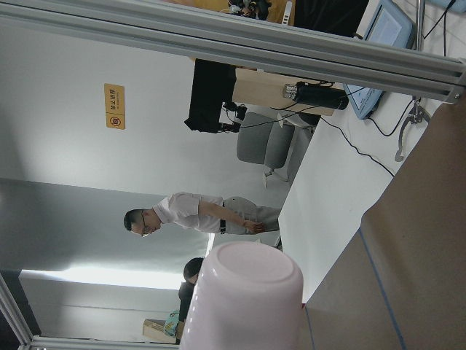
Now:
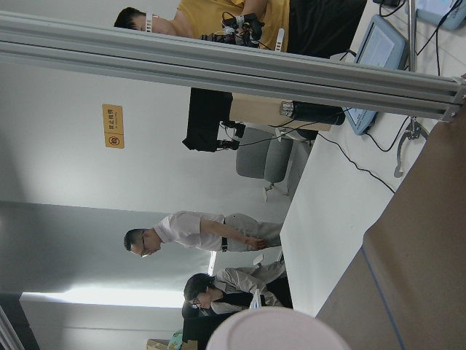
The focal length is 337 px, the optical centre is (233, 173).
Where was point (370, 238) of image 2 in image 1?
[368, 220]
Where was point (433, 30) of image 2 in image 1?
[441, 13]
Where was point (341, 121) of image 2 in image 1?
[344, 105]
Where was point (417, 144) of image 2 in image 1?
[419, 128]
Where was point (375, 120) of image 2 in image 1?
[378, 105]
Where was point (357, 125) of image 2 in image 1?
[360, 109]
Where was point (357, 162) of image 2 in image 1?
[358, 147]
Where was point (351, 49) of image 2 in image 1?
[357, 32]
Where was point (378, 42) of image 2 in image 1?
[386, 25]
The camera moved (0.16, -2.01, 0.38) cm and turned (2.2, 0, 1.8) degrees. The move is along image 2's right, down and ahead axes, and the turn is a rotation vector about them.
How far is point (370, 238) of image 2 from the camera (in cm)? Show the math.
In image 1: (368, 220)
Lens distortion: small
Corrected for the turn = (368, 220) rotated by (-2.2, 0, -1.8) degrees = (370, 229)
Parallax in y = 229 − 238 = -9 px, too small to triangulate
Estimated depth ≈ 76.2 cm
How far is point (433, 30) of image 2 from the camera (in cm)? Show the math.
In image 1: (441, 13)
Lens distortion: small
Corrected for the turn = (441, 13) rotated by (-2.2, 0, -1.8) degrees = (433, 22)
Parallax in y = 22 − 30 = -8 px, too small to triangulate
Estimated depth ≈ 76.3 cm
